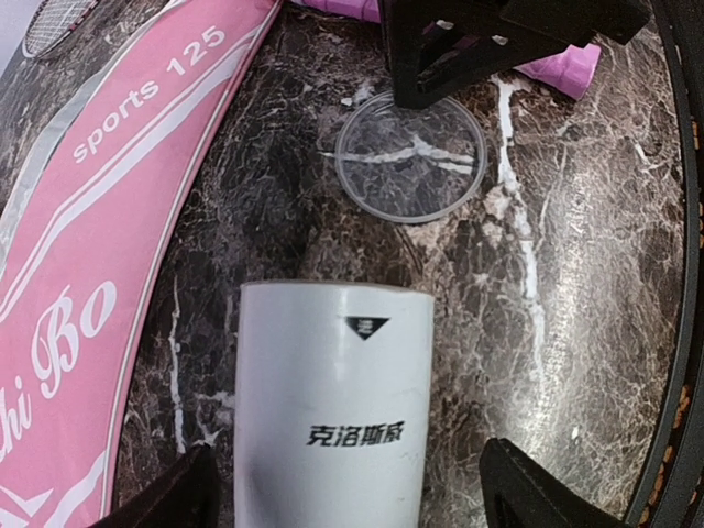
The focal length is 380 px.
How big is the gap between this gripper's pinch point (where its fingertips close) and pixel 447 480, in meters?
0.068

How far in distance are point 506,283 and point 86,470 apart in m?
0.253

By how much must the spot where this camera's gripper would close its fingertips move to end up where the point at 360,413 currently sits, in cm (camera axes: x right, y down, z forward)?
(0.2, -1.7, -0.3)

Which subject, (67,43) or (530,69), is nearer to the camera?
(530,69)

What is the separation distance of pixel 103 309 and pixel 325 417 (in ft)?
0.512

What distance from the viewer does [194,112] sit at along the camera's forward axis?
0.189m

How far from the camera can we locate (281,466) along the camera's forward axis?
0.291ft

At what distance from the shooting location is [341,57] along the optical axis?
0.597ft

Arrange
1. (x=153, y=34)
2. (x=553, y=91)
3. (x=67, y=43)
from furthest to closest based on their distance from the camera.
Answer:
(x=67, y=43), (x=153, y=34), (x=553, y=91)

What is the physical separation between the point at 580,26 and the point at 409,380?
0.107 metres

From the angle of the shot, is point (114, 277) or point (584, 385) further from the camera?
point (114, 277)

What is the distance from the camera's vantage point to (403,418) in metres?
0.095

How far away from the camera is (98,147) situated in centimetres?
20.1

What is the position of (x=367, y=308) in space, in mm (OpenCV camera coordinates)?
(6, 11, 93)

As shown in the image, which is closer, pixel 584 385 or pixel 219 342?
pixel 584 385

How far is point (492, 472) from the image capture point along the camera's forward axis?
3.36 inches

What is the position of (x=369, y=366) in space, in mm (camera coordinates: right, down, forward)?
(7, 25, 92)

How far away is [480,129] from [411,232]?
0.194ft

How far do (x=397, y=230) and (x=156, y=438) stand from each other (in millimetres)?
162

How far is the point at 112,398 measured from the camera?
6.65 inches

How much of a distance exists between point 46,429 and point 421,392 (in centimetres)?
25.2

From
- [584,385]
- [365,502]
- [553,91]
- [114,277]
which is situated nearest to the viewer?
[365,502]

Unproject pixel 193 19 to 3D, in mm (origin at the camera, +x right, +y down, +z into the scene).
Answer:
(-103, -169, 207)

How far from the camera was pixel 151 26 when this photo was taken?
216mm

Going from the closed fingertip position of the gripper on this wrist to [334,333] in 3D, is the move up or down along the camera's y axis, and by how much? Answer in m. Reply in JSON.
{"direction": "up", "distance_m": 0.037}

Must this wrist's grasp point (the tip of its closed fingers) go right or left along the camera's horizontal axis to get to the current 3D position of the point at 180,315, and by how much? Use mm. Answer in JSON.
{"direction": "left", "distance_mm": 84}

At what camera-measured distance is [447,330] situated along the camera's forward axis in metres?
0.147
